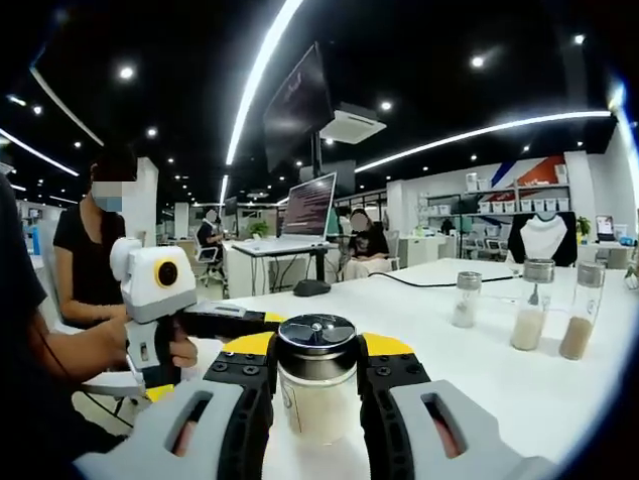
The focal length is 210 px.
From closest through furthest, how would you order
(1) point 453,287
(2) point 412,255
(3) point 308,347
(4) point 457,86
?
1. (3) point 308,347
2. (1) point 453,287
3. (4) point 457,86
4. (2) point 412,255

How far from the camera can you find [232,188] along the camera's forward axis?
5608mm

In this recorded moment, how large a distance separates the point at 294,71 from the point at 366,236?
76.85 inches

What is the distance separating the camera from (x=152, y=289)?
0.450 ft

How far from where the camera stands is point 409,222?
17.637ft

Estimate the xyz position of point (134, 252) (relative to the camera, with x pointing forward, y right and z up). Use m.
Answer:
(0.136, -0.165, -0.012)

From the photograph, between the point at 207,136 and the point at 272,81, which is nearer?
the point at 272,81

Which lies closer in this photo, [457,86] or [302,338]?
[302,338]

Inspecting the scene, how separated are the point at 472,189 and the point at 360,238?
12.162ft

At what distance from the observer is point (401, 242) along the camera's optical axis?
3371 mm

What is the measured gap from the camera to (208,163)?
15.253 feet

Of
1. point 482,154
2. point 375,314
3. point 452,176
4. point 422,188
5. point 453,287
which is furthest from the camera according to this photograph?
point 422,188

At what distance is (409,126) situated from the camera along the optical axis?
3.29m

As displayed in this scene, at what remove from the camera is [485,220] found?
380.5 cm

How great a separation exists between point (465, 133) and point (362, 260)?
2961 mm

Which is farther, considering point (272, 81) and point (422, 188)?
point (422, 188)

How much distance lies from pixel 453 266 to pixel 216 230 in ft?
11.12

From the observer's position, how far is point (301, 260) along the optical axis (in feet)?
7.13

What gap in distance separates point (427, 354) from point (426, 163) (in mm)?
5771

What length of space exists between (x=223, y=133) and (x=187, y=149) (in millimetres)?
1114

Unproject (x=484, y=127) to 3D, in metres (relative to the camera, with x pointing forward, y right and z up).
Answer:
(2.358, 2.742, 1.858)

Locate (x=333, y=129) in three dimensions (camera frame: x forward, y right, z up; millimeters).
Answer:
(3012, 216, 1725)

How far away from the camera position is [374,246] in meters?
2.33
